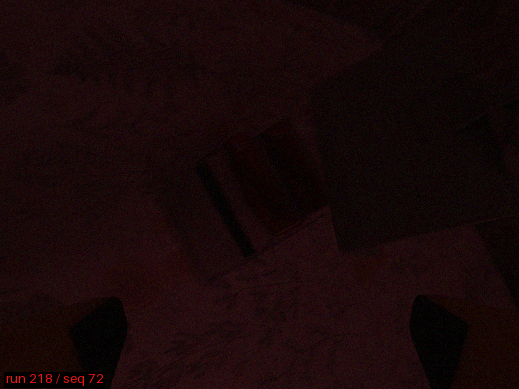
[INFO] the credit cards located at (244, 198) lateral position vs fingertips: left: 1.7 cm
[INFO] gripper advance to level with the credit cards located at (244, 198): 16.4 cm
